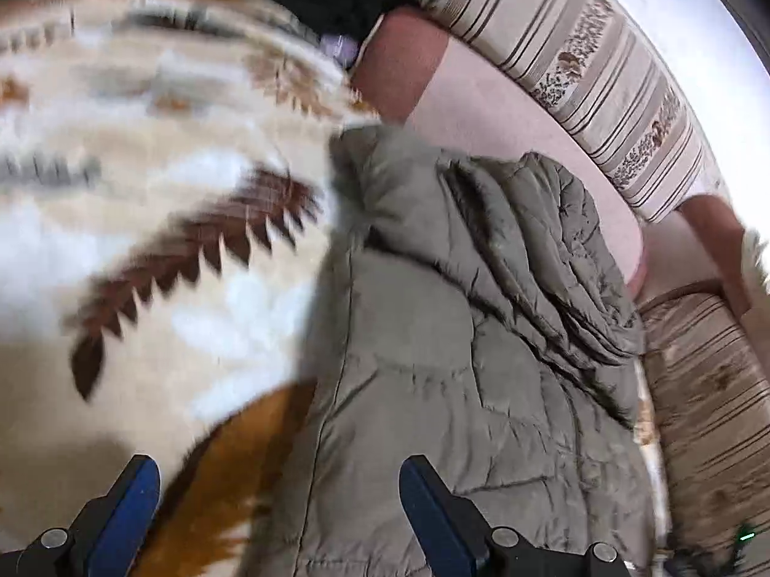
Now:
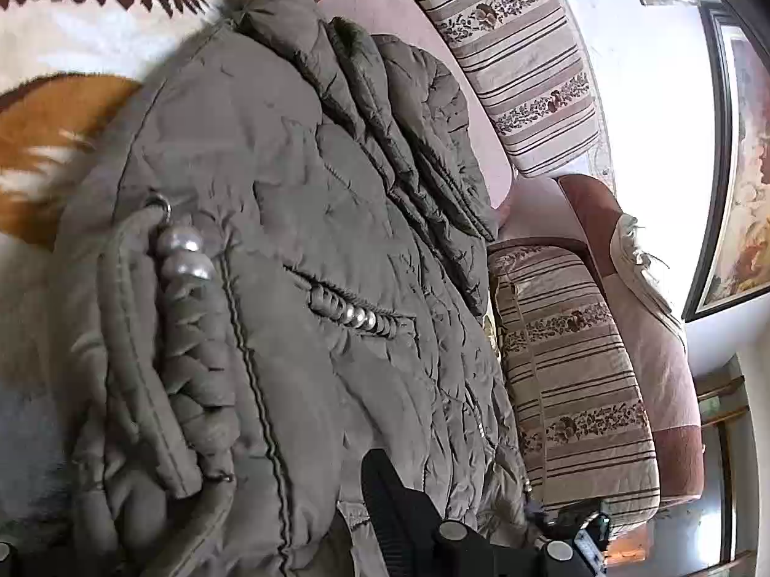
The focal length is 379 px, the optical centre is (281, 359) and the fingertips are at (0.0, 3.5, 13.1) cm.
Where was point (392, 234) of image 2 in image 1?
[549, 435]
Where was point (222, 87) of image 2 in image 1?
[382, 416]
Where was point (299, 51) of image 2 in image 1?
[438, 260]
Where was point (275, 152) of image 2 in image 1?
[441, 450]
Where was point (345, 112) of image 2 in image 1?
[493, 304]
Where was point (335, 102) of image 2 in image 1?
[482, 297]
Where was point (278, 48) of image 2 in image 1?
[416, 257]
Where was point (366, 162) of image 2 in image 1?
[519, 349]
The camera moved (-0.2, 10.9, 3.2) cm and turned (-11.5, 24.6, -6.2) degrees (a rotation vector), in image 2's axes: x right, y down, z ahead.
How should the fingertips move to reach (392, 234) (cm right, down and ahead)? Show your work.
In image 1: (549, 435)
Lens distortion: too large to triangulate
Depth ≈ 26.4 cm
Right of the camera ≈ 8.3 cm
Down from the camera ≈ -9.4 cm
Offset = (right, down, depth) - fingertips = (8.3, -9.4, 26.4) - (0.0, 3.5, 13.1) = (8.3, -12.9, 13.3) cm
If I closed now, would that point be between the fingertips? no
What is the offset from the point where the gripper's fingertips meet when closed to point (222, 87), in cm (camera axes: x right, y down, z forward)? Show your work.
In image 1: (382, 416)
Lens distortion: too large to triangulate
Depth ≈ 14.2 cm
Right of the camera ≈ -2.7 cm
Down from the camera ≈ -12.7 cm
Offset = (right, down, depth) - fingertips = (-2.7, -12.7, 14.2) - (0.0, 3.5, 13.1) = (-2.7, -16.2, 1.1) cm
If I closed now, would that point be between the fingertips? no
